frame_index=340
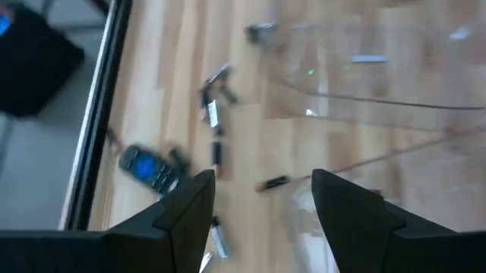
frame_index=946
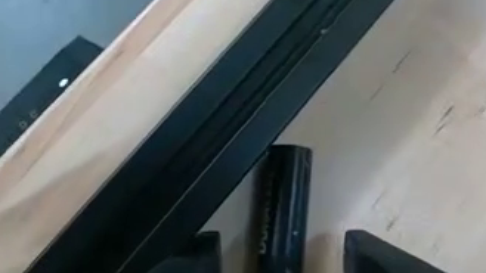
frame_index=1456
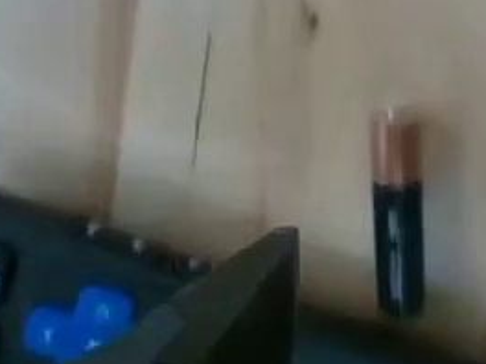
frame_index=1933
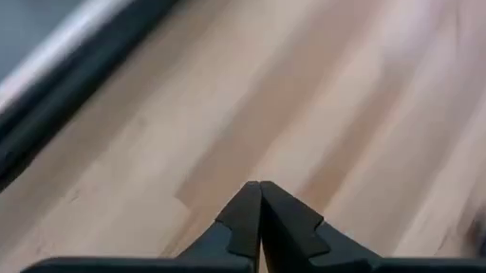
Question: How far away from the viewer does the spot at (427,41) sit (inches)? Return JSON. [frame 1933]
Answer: {"value_in": 8.1}

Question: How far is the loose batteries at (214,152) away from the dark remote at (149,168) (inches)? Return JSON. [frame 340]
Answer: {"value_in": 3.4}

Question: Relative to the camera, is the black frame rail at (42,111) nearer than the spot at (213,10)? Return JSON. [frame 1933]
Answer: {"value": true}

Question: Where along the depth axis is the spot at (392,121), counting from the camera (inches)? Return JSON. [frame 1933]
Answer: {"value_in": 7.4}

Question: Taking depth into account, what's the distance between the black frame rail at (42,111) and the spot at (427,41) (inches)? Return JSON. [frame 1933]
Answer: {"value_in": 9.3}

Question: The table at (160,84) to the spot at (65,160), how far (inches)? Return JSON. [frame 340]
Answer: {"value_in": 53.5}

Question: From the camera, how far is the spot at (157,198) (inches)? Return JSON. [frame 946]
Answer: {"value_in": 3.8}

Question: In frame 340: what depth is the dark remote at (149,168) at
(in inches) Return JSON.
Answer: {"value_in": 12.6}

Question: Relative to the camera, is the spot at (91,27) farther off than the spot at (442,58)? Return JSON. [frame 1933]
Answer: {"value": false}

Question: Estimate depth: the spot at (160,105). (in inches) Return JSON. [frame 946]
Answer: {"value_in": 3.9}

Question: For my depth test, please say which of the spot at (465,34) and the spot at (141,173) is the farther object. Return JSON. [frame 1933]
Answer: {"value": "spot at (465,34)"}

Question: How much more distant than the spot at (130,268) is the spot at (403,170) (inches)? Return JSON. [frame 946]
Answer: {"value_in": 0.9}

